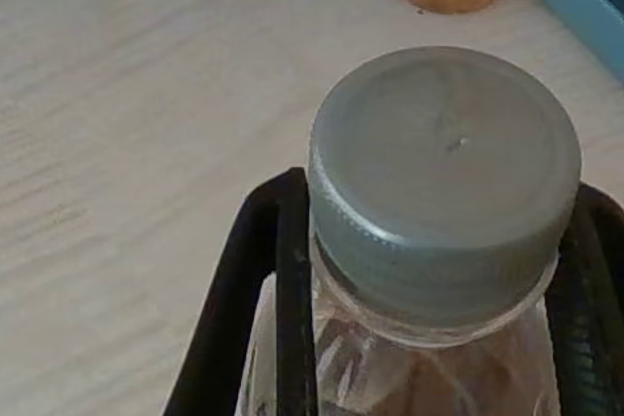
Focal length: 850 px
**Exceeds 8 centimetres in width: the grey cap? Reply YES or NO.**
NO

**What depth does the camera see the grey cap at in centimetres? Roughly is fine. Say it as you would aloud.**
eleven centimetres

